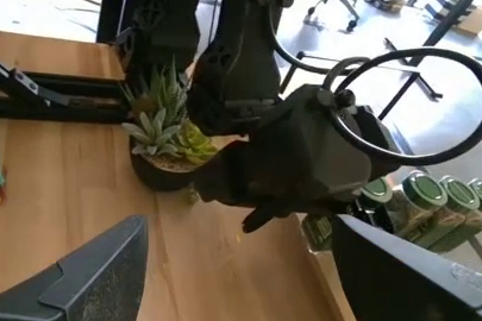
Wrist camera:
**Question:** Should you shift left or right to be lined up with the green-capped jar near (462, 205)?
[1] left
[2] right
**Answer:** [2] right

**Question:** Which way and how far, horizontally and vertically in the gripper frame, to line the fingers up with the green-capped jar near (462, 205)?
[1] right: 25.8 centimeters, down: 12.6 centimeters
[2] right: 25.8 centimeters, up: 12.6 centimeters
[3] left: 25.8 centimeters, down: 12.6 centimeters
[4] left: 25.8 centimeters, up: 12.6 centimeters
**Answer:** [1] right: 25.8 centimeters, down: 12.6 centimeters

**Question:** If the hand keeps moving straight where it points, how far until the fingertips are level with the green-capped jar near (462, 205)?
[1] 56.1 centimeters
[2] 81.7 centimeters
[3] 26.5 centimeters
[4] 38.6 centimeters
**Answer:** [3] 26.5 centimeters

